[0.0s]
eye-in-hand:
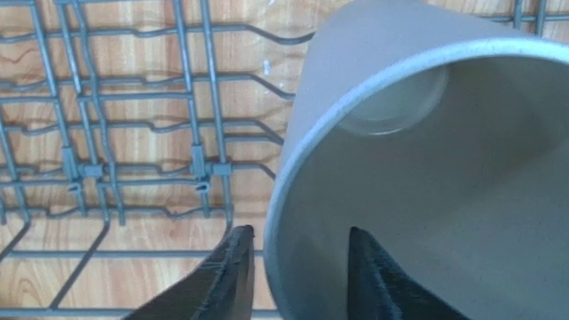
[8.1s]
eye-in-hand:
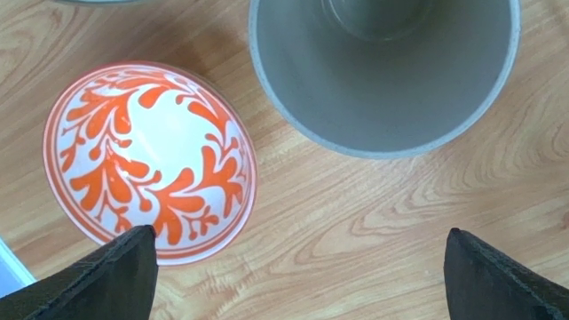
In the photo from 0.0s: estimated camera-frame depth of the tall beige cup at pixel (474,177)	19 centimetres.
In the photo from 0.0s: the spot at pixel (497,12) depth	32 centimetres.
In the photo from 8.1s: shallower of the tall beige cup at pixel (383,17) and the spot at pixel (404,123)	The spot at pixel (404,123).
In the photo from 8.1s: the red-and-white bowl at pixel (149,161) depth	35 centimetres.
